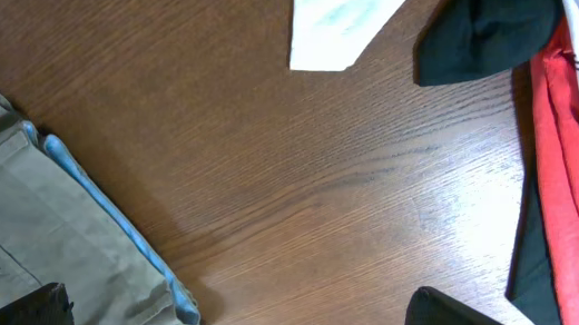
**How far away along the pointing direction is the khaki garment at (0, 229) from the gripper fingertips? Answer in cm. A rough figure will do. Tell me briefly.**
The khaki garment at (0, 229): 20 cm.

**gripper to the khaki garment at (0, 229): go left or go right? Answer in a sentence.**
I'd say left.

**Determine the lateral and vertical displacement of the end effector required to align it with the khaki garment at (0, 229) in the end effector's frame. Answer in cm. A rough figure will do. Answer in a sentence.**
The gripper should go 21 cm to the left and 11 cm down.

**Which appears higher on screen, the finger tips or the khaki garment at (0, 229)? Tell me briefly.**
The khaki garment at (0, 229) is higher in the 2D image.

